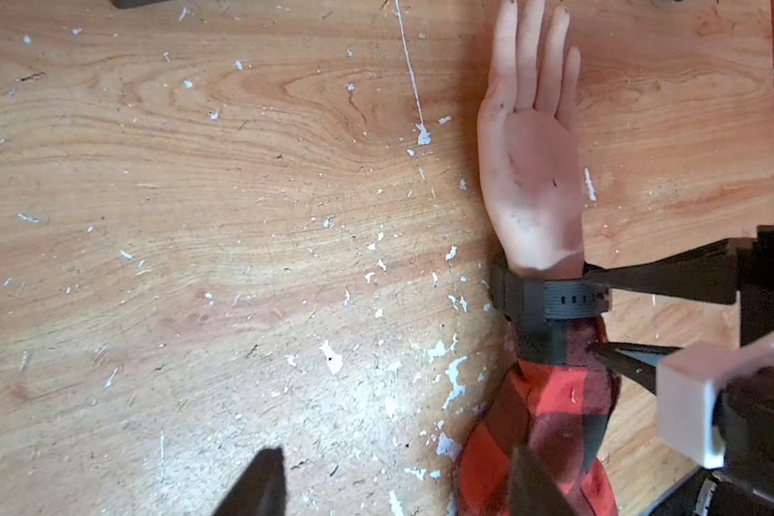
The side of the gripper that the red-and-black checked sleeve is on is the right.
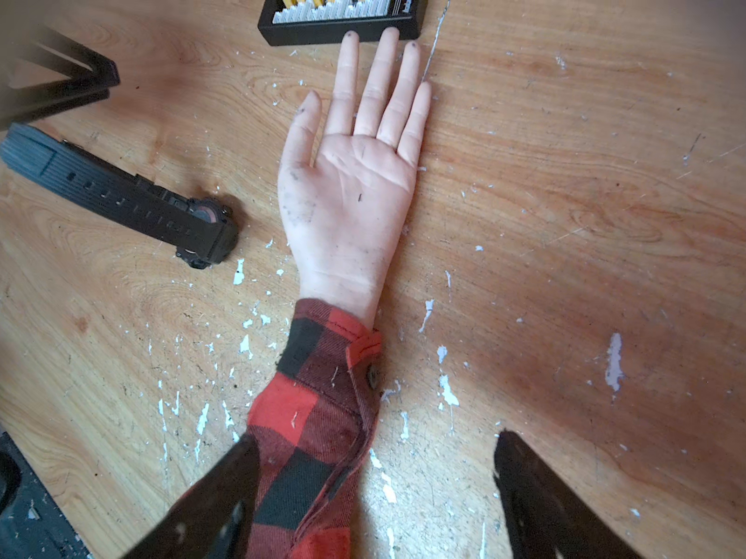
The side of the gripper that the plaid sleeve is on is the left.
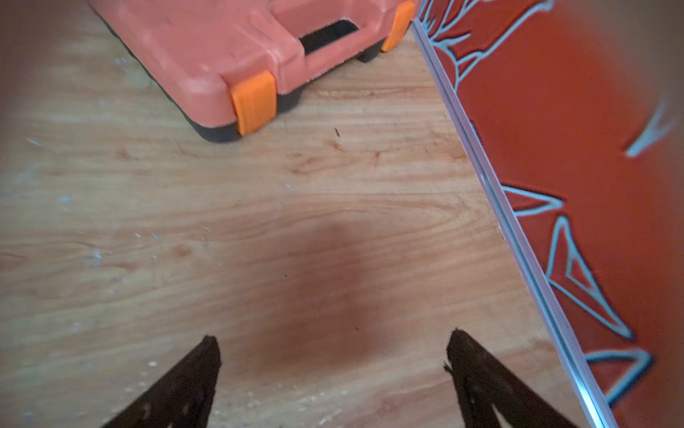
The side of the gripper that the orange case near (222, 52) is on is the left.
